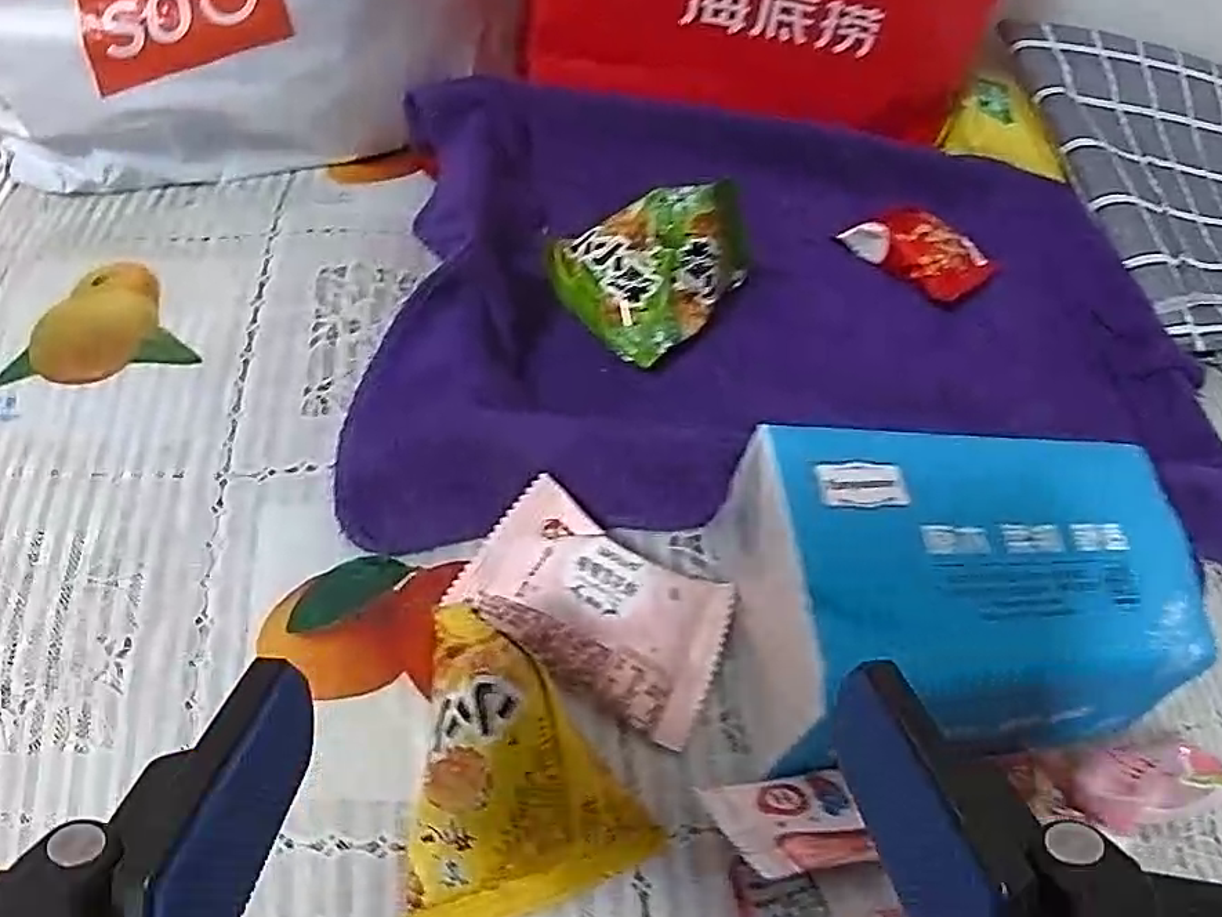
Operator: Does the width of the green snack packet at (645, 279) exceed 10 centimetres? (yes/no)
Robot: No.
Operator: which way does the pink packet at (630, 634) move in the image to get to the green snack packet at (645, 279), up or down?
Robot: Up.
Operator: In image coordinates, must the pink packet at (630, 634) move up or down to reach the purple towel at (485, 391)?
Robot: Up.
